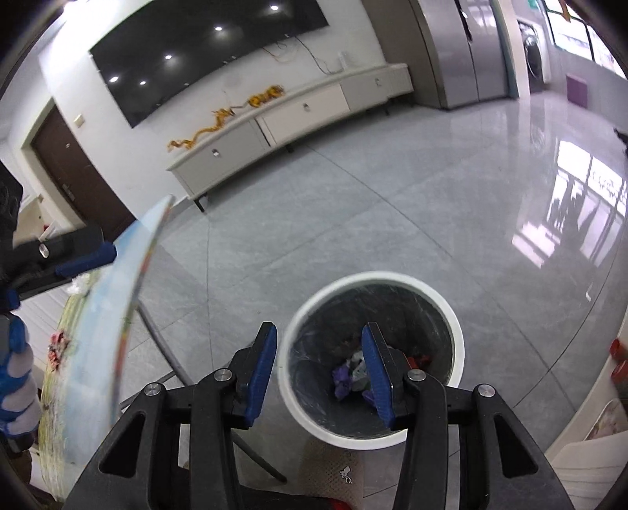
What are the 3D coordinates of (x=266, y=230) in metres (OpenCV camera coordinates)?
(-0.223, -0.160, 1.033)

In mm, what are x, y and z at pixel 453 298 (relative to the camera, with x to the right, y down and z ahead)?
(339, 77, 538)

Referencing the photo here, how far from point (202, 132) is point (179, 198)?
0.598 meters

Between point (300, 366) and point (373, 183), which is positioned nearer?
point (300, 366)

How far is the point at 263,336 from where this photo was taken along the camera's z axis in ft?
0.338

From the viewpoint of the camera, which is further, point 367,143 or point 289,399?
point 367,143

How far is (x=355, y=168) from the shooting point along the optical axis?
110.7cm

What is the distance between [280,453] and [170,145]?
174.3 centimetres

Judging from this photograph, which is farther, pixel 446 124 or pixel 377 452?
pixel 446 124

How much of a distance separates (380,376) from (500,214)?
2.718 ft

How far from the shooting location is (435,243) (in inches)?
26.13

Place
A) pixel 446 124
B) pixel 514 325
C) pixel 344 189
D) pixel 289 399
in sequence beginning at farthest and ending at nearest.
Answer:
1. pixel 446 124
2. pixel 344 189
3. pixel 514 325
4. pixel 289 399

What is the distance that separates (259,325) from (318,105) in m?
1.366

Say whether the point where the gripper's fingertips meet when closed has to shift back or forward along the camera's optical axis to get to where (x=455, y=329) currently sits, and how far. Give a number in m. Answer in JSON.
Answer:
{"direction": "forward", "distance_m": 0.127}

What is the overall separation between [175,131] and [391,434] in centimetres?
194.4

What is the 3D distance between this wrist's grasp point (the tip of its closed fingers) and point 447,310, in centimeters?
22.2

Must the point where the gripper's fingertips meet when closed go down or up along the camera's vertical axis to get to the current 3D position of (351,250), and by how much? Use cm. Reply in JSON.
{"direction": "up", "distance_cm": 9.3}

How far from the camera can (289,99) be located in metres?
1.226

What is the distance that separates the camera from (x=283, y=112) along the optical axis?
4.186 ft

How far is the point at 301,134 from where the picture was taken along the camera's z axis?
1413 millimetres

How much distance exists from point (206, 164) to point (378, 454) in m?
1.619

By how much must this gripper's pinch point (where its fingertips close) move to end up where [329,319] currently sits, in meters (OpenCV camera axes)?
(0.016, 0.045, 0.251)

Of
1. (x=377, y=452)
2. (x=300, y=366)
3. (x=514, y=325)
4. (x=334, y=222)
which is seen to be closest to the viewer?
(x=300, y=366)

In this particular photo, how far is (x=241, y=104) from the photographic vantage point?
1364mm

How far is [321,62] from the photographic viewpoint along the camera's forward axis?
4.293 feet

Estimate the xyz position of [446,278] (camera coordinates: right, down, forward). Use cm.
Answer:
(34.1, 2.8, 58.0)

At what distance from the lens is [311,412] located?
275 millimetres
